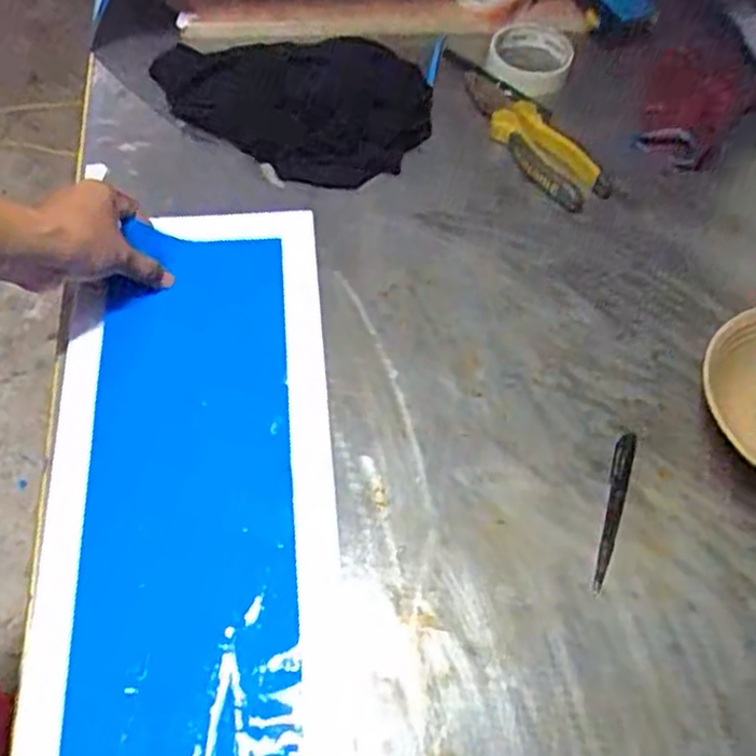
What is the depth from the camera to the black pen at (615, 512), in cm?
58.4
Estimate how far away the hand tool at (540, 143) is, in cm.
77.1
